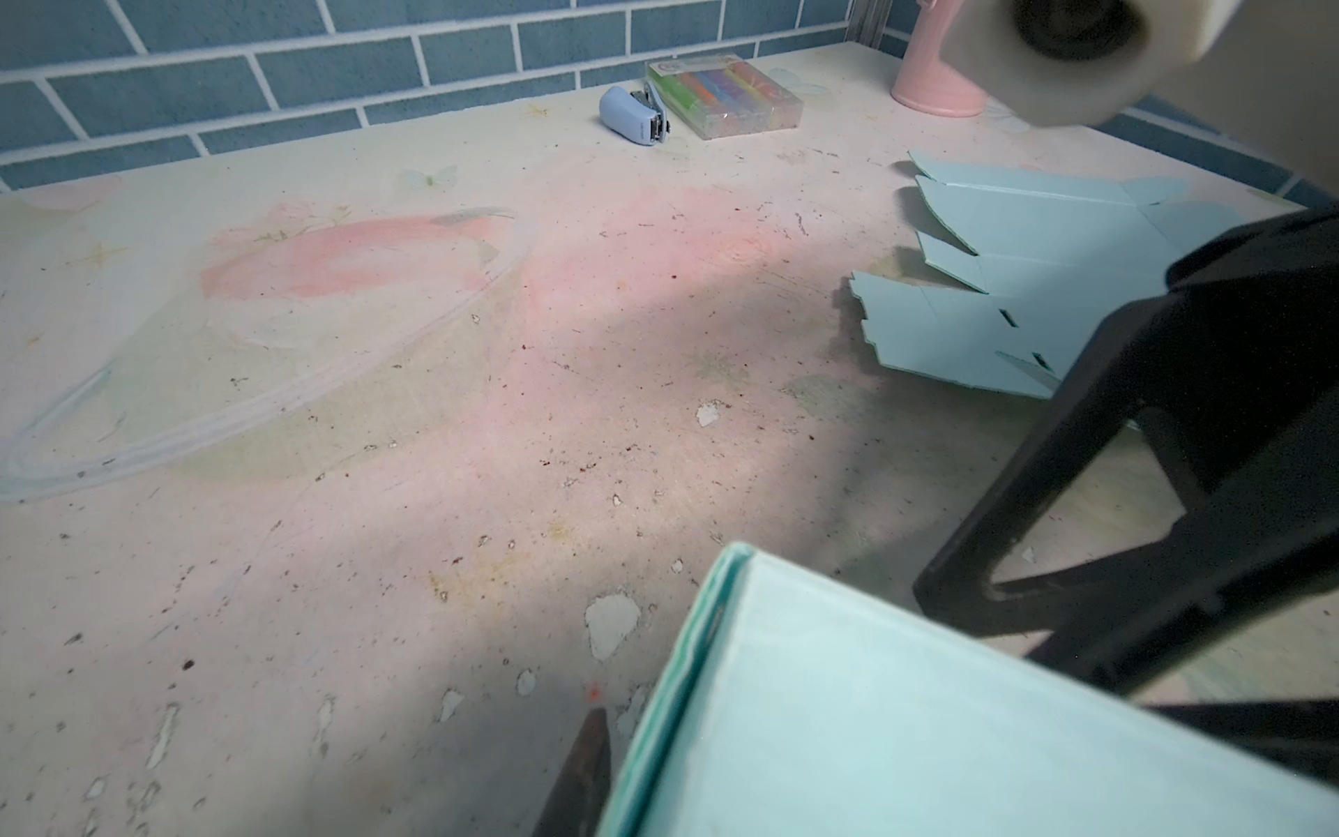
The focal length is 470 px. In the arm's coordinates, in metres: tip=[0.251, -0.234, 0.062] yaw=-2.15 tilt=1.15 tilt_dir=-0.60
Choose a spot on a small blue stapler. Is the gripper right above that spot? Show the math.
Small blue stapler: pixel (630, 111)
Where the gripper would land: (637, 774)
Gap right in the picture ≈ -0.010 m
Gap up in the picture ≈ 0.432 m
Picture right, in the arm's axes = (cos(yaw), sin(yaw)) = (cos(-2.15), sin(-2.15)) = (-0.547, -0.837)
Picture up, in the arm's axes = (-sin(yaw), cos(yaw)) = (0.837, -0.547)
Move = gap right · picture right + gap up · picture up = -0.010 · (-0.547, -0.837) + 0.432 · (0.837, -0.547) = (0.367, -0.228) m
Target = tip + move = (0.251, -0.234) + (0.367, -0.228) = (0.618, -0.462) m
Length of the move = √(0.367² + (-0.228)²) = 0.432 m
Lined up (within 0.02 m)? 0.432 ≥ 0.02, so no
